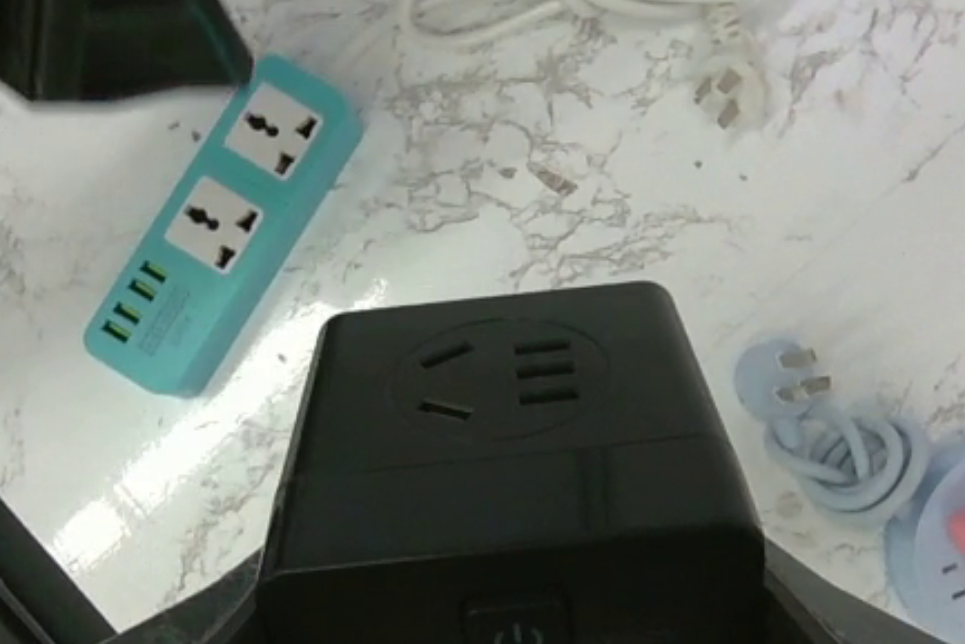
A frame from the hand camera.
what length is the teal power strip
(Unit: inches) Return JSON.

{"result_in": 6.2}

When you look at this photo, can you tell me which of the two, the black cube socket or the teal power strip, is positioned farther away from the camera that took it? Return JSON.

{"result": "teal power strip"}

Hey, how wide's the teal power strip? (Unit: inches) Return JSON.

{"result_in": 2.2}

